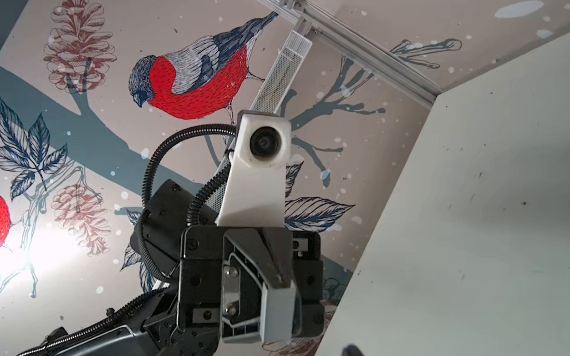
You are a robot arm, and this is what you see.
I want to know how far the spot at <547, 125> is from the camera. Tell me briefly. Its depth is about 426 millimeters.
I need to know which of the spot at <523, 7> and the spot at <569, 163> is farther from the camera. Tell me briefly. It would be the spot at <523, 7>.
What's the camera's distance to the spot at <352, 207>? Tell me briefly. Somewhere near 776 millimeters.
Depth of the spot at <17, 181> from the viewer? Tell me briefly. 643 millimeters or so.
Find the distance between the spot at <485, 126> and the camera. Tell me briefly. 537 millimeters, roughly.
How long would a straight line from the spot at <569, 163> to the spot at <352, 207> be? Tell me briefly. Looks like 440 millimeters.
